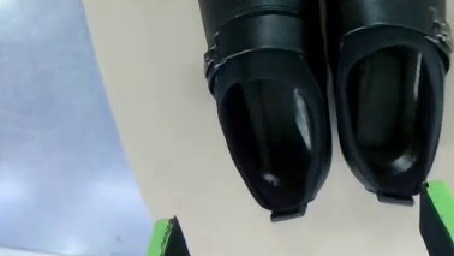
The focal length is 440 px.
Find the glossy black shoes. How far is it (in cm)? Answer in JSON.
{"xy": [260, 16], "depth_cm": 25.5}
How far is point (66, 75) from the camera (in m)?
1.42
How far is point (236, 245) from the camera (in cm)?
42.2
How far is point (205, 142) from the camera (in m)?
0.38
